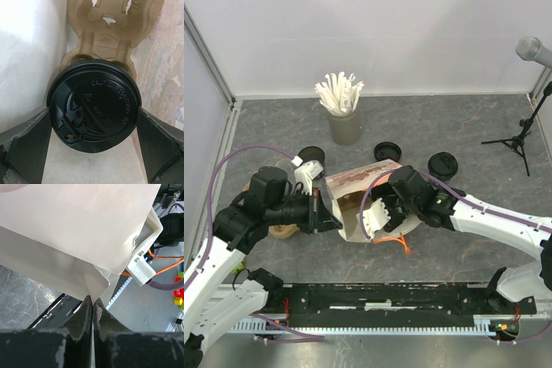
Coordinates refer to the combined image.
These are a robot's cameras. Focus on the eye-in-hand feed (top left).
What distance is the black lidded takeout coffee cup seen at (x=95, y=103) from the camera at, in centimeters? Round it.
Around 14 centimeters.
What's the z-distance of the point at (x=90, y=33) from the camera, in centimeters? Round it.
Around 16 centimeters.
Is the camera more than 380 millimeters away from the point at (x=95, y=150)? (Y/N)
N.
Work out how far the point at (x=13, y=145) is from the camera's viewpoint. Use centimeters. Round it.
Around 8 centimeters.
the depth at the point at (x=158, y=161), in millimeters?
Around 94 millimeters.
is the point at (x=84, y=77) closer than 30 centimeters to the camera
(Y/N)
Y.
